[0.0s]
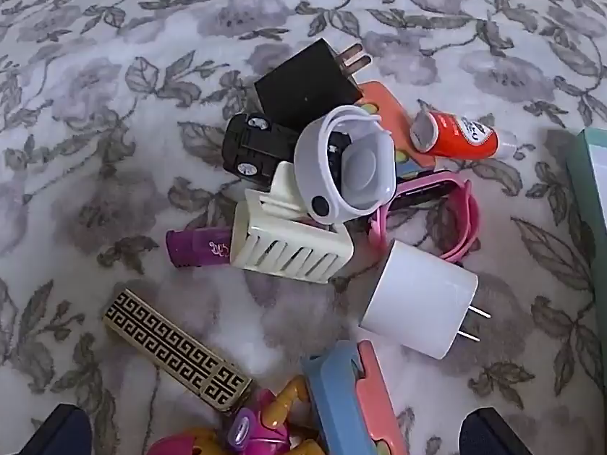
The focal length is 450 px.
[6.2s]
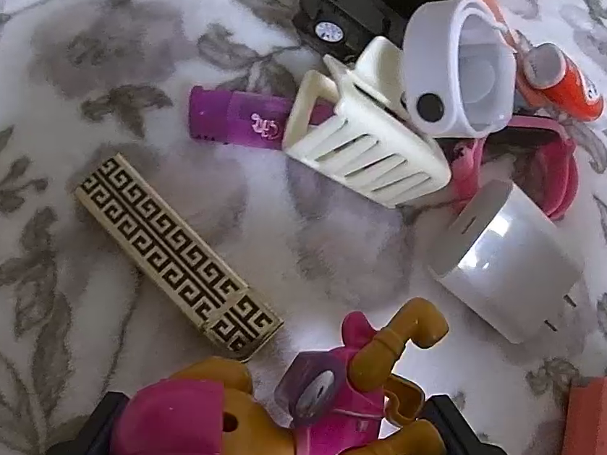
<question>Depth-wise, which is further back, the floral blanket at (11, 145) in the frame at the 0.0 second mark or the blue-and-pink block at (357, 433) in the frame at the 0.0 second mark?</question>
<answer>Of the two, the floral blanket at (11, 145) in the frame at the 0.0 second mark and the blue-and-pink block at (357, 433) in the frame at the 0.0 second mark, the farther is the floral blanket.</answer>
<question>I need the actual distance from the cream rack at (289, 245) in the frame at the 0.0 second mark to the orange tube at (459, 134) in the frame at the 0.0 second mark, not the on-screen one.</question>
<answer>distance from the cream rack at (289, 245) in the frame at the 0.0 second mark to the orange tube at (459, 134) in the frame at the 0.0 second mark is roughly 0.110 metres</answer>
